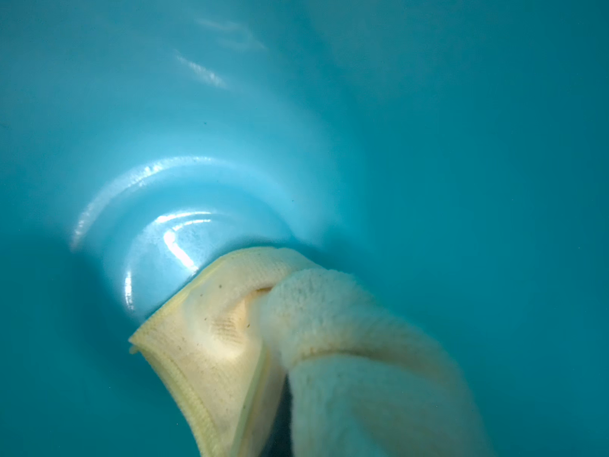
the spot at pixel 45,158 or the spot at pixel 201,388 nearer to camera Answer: the spot at pixel 45,158
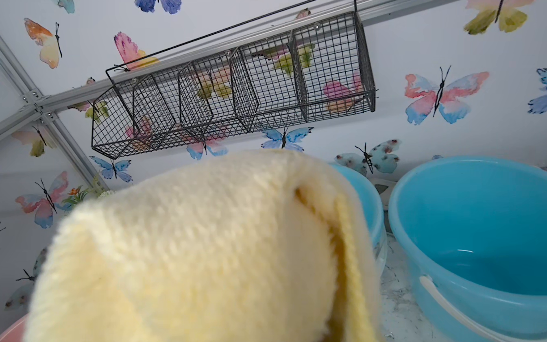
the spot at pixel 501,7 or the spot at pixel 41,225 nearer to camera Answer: the spot at pixel 501,7
